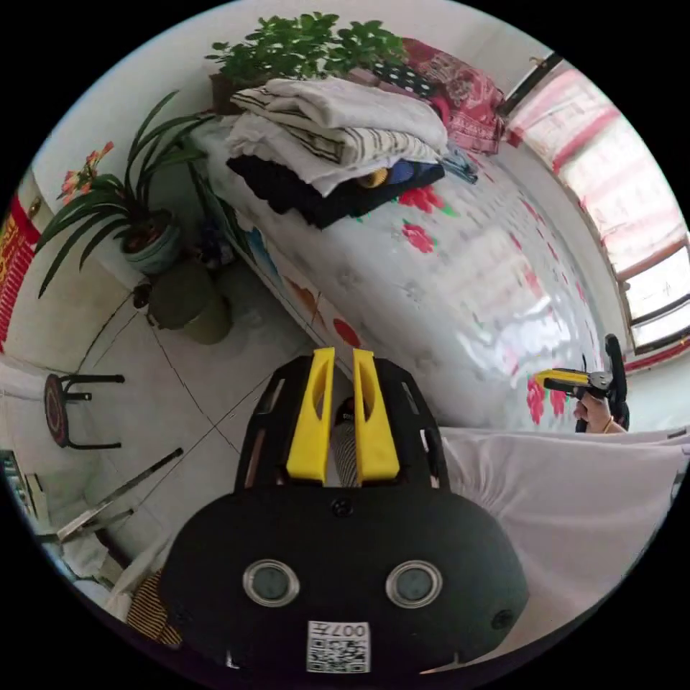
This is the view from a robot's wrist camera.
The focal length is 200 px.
- Point (378, 244) — depth (millimetres)?
- around 280 mm
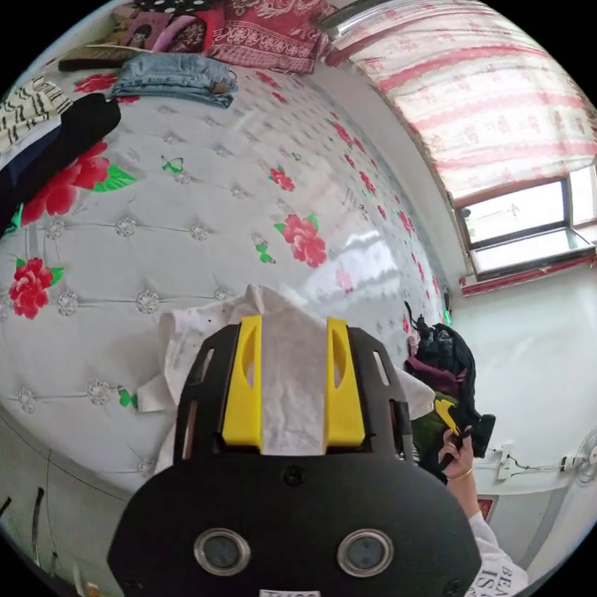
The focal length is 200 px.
- Point (436, 314) — depth (millimetres)?
- around 1544 mm
